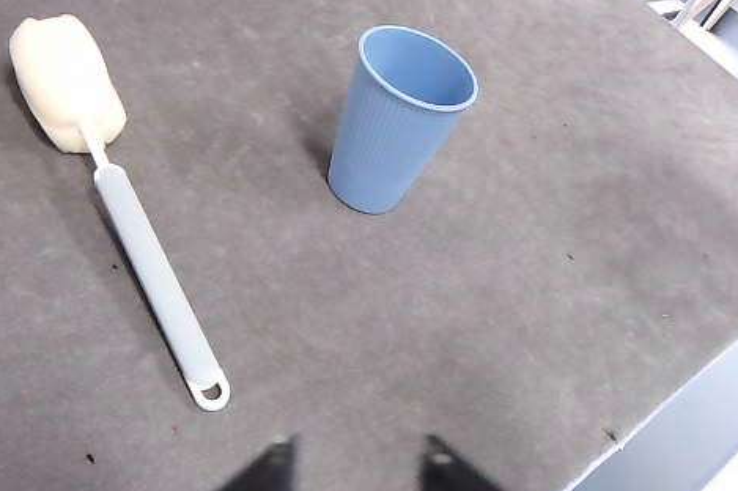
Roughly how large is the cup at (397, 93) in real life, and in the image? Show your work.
Actual size ≈ 12.4 cm
Edges: (330, 186), (438, 39)
Size in pixels = √((438 - 330)² + (186 - 39)²) = 182 px
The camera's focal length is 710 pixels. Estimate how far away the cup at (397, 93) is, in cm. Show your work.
Depth = focal length × actual size / size in pixels = 710 × 12.4 / 182 = 48.4 cm
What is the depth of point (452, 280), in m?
0.508
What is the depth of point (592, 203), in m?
0.629
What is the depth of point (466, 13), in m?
0.777
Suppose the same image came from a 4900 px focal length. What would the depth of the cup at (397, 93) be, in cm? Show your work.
Depth = focal length × actual size / size in pixels = 4900 × 12.4 / 182 = 333.8 cm
